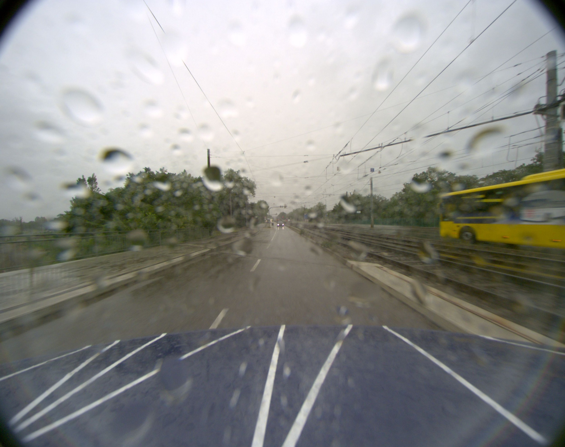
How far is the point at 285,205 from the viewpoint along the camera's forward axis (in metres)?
55.1

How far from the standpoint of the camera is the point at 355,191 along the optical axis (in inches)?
2565

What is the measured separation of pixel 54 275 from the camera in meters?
6.57

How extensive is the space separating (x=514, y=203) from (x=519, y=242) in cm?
171

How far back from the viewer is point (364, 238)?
54.2 ft

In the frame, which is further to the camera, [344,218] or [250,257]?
[344,218]

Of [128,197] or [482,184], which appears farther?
[482,184]

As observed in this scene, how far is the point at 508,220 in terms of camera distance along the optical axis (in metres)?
8.95

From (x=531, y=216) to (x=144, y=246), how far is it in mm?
20145

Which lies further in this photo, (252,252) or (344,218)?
(344,218)

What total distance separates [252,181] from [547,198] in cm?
6239

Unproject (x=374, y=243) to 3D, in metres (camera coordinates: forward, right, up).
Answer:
(12.65, 5.78, -1.12)

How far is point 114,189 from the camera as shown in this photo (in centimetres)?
2230

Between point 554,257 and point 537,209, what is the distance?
1909mm

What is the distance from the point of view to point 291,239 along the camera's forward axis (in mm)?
18979

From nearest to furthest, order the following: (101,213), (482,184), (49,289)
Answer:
(49,289)
(101,213)
(482,184)

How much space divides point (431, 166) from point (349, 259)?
5708cm

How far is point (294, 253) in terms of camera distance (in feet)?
35.1

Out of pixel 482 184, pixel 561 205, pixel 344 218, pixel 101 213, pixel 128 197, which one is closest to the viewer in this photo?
pixel 561 205

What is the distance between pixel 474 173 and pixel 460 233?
53929mm

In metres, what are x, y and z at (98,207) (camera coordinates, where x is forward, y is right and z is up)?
(19.39, -18.11, 1.80)

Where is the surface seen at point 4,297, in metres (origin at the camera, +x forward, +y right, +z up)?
(4.55, -6.41, -1.63)

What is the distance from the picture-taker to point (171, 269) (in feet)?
25.1
